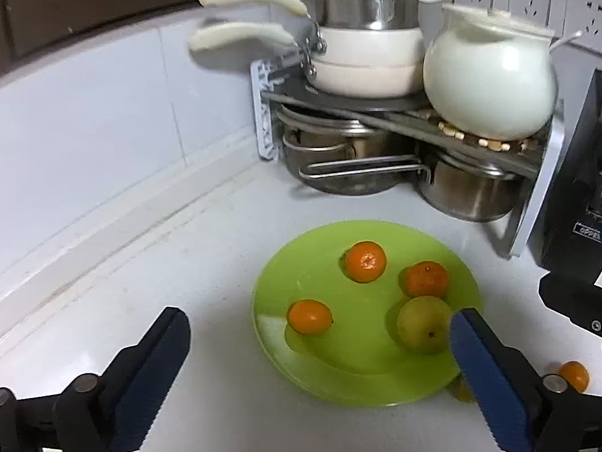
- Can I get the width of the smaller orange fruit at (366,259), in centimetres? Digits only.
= 4
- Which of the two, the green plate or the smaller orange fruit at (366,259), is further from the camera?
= smaller orange fruit
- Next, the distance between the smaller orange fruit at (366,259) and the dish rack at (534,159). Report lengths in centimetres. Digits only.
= 21
